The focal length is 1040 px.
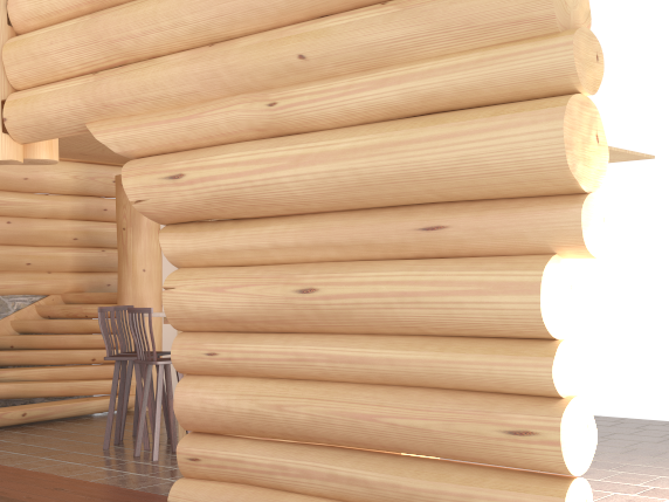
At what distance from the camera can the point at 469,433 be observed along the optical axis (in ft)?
18.7

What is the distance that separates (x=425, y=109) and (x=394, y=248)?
32.8 inches

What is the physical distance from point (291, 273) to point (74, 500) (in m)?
2.30

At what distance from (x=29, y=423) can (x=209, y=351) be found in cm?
520

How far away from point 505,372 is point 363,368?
0.95 meters

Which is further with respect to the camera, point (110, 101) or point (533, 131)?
point (110, 101)

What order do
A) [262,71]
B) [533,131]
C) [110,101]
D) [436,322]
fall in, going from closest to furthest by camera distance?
1. [533,131]
2. [436,322]
3. [262,71]
4. [110,101]

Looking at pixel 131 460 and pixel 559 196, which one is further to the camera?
pixel 131 460

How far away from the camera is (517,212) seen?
5.70 meters

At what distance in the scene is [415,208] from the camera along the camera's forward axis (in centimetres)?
617

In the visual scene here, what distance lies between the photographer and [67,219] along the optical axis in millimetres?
13516

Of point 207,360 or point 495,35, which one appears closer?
point 495,35

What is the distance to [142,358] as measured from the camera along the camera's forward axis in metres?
9.01

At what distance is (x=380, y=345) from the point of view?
243 inches

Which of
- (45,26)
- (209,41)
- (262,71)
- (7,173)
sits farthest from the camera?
(7,173)

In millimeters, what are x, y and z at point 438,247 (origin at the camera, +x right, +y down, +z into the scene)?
(591, -19, 6037)

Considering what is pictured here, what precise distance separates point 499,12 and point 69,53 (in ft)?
12.6

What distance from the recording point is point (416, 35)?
19.7 feet

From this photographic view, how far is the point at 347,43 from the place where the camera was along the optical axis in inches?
248

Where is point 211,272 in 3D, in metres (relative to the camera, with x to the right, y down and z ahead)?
(-0.85, 0.14, 7.09)

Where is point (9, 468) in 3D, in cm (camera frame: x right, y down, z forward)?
(-270, 181, 841)

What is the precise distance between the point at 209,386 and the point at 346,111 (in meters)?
2.10

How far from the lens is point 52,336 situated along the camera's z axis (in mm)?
12441
